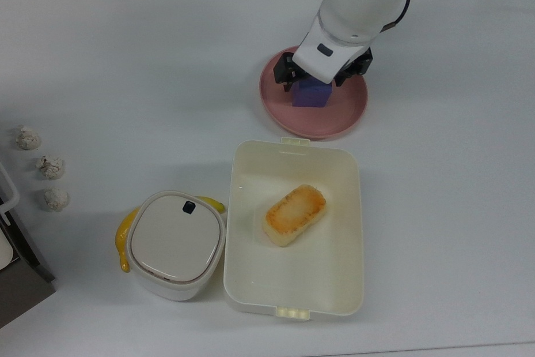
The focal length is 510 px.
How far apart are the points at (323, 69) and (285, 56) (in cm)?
12.2
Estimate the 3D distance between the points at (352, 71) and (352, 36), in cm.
19.8
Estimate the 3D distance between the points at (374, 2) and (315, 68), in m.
0.13
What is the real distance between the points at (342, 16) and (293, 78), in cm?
21.2
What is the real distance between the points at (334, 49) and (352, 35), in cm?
3.2
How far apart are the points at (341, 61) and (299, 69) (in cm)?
15.0
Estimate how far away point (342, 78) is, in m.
0.88
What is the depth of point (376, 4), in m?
0.60
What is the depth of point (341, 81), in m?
0.88
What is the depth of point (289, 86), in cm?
87.9
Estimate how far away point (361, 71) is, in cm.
85.4
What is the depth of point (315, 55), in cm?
70.4
